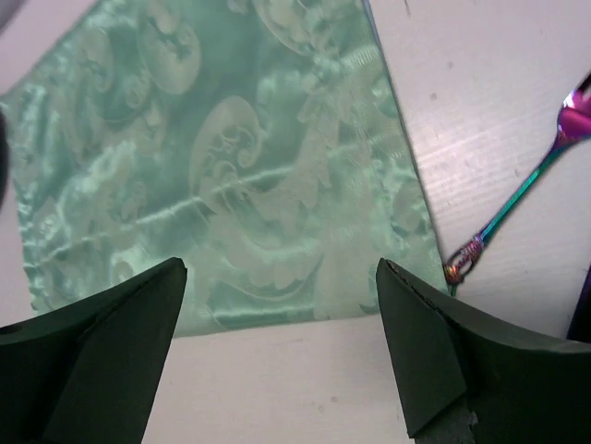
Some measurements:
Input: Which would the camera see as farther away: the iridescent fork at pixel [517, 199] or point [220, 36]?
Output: Point [220, 36]
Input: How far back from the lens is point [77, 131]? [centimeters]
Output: 45 cm
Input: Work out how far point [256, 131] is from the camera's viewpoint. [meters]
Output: 0.31 m
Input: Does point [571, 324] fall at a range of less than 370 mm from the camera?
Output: Yep
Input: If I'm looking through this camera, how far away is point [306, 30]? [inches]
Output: 11 in
